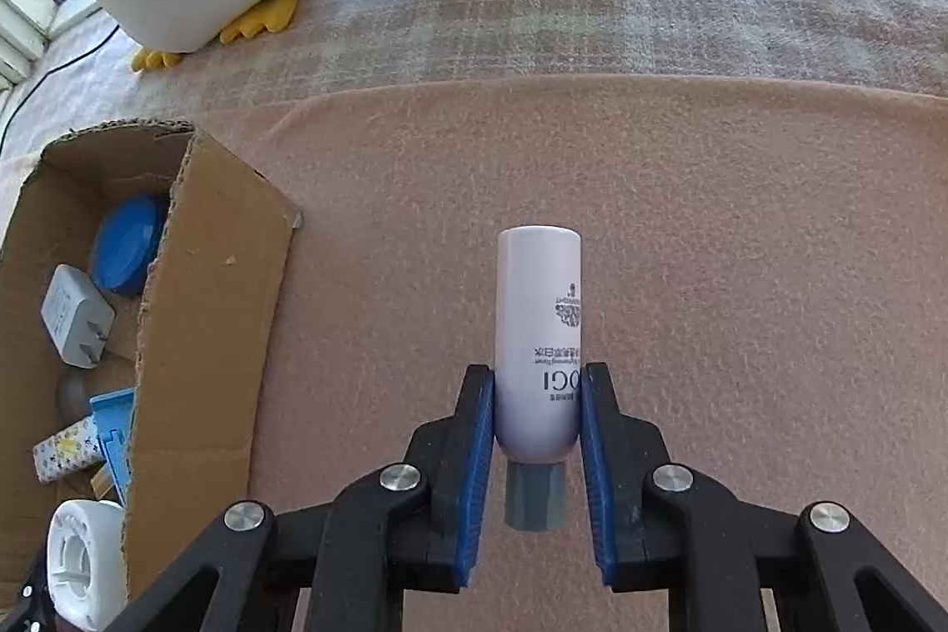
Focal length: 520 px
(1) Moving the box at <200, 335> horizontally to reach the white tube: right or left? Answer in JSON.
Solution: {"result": "right"}
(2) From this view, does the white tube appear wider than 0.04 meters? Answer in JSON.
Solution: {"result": false}
